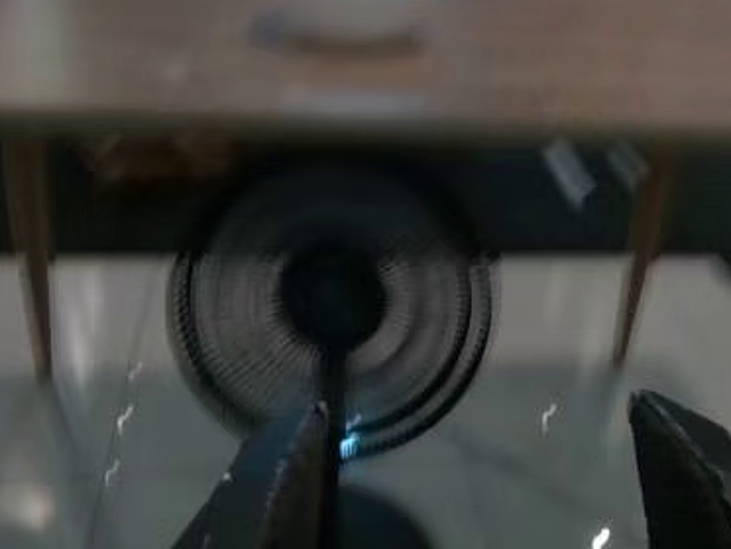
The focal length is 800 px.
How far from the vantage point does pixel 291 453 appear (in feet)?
0.296

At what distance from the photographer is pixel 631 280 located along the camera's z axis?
135.2 centimetres

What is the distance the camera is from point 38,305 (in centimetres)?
135.9

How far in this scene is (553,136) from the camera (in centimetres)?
54.3

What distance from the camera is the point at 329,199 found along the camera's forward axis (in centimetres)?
80.5

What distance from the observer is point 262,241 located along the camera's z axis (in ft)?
2.647

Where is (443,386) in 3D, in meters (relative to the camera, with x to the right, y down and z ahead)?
(0.080, 0.115, 0.827)

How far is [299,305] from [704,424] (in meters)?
0.721

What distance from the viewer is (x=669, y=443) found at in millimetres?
104

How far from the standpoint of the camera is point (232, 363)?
81.6 cm

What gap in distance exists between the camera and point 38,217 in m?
1.262

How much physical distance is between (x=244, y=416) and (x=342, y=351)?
4.65 inches

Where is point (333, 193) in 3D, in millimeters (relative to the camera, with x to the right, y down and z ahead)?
(-31, -78, 804)

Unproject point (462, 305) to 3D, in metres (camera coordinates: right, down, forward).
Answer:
(0.100, 0.033, 0.828)
